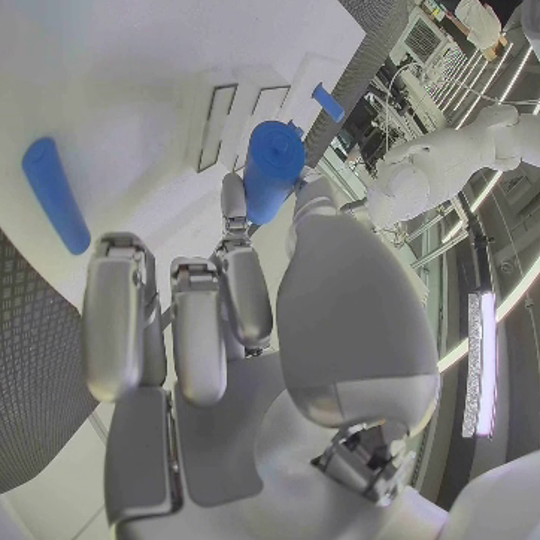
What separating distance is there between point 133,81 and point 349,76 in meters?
0.375

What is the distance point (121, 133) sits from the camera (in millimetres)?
71

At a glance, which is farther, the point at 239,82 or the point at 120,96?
the point at 239,82

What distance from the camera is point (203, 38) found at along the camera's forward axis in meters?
0.067

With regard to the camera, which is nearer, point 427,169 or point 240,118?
point 240,118

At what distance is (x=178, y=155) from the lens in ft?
0.383

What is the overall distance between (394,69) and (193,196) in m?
0.782

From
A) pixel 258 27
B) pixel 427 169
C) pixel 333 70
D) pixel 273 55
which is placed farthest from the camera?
pixel 427 169

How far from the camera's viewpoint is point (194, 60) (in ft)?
0.242

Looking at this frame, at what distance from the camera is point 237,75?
98 mm

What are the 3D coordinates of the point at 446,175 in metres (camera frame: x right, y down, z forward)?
(0.327, -0.128, 0.264)

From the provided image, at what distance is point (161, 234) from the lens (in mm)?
168

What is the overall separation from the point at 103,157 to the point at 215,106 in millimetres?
64

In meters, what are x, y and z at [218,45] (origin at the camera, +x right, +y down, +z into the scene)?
(-0.029, -0.093, 0.076)

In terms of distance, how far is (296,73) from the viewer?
14.9 cm

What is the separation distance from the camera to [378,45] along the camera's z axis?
26.2 centimetres

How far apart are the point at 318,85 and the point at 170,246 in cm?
22.6

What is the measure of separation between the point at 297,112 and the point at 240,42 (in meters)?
0.149

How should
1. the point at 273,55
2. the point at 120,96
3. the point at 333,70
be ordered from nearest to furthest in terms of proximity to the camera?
1. the point at 120,96
2. the point at 273,55
3. the point at 333,70

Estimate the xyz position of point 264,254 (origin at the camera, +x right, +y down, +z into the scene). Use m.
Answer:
(-0.026, -0.062, 1.019)

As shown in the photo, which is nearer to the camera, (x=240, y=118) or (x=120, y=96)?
(x=120, y=96)

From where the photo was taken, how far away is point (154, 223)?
0.146 m
